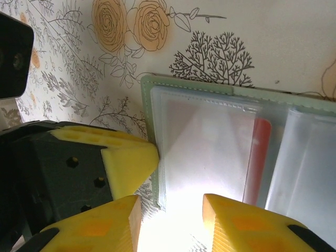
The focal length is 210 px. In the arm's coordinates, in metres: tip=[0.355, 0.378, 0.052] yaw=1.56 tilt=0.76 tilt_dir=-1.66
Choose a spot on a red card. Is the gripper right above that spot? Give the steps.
Red card: pixel (257, 158)
Where the gripper would land: (206, 176)
Error right in the image ≈ 0.025 m
Error up in the image ≈ 0.021 m
Image right, in the arm's axes = (cos(yaw), sin(yaw)) = (cos(1.56), sin(1.56)) = (0.011, 1.000)
Image up, in the arm's axes = (-sin(yaw), cos(yaw)) = (-1.000, 0.011)
Move = error right × image right + error up × image up = 0.025 × (0.011, 1.000) + 0.021 × (-1.000, 0.011) = (-0.021, 0.025) m
New position = tip + move = (0.355, 0.378) + (-0.021, 0.025) = (0.334, 0.403) m
Length of the move = √((-0.021)² + 0.025²) = 0.033 m
Lined up (within 0.02 m)? 0.033 ≥ 0.02, so no
